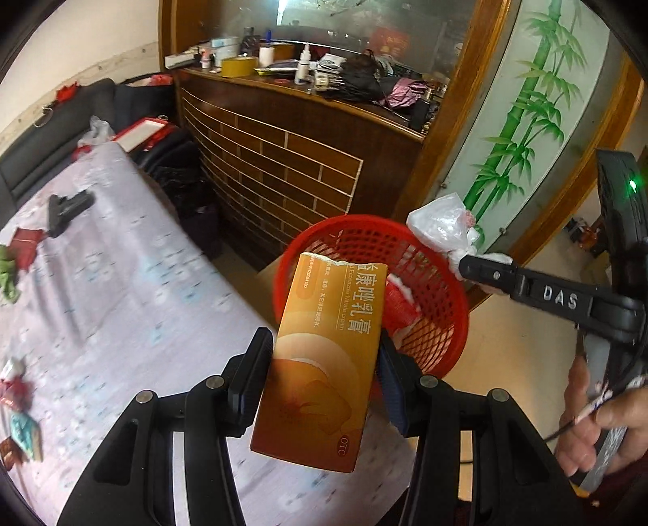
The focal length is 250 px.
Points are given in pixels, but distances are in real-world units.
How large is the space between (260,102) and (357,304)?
2.006 feet

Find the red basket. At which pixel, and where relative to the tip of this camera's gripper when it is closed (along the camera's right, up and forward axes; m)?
(441, 336), offset (0.134, -0.041, 0.123)

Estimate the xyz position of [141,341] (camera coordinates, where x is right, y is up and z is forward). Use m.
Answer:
(-0.189, -0.075, 0.202)

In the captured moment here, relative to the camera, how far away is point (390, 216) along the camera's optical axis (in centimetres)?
55.6

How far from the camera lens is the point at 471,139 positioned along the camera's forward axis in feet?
1.378

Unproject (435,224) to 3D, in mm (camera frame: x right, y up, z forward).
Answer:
(88, 35, 178)

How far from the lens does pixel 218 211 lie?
106.0 cm

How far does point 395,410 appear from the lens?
7.2 centimetres

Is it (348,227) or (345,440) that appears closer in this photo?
(345,440)

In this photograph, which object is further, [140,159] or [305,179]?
[140,159]

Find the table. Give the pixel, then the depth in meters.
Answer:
(121, 304), 0.218 meters

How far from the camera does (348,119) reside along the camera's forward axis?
0.432 m

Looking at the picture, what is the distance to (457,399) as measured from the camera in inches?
2.67

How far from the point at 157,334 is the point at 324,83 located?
0.490 meters

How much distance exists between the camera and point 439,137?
0.358 meters

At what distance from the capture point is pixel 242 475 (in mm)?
153

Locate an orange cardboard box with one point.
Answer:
(324, 364)

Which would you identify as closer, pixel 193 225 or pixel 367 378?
pixel 367 378

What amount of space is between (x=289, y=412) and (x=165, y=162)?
1.059 metres

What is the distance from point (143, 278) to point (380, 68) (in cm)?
62.0
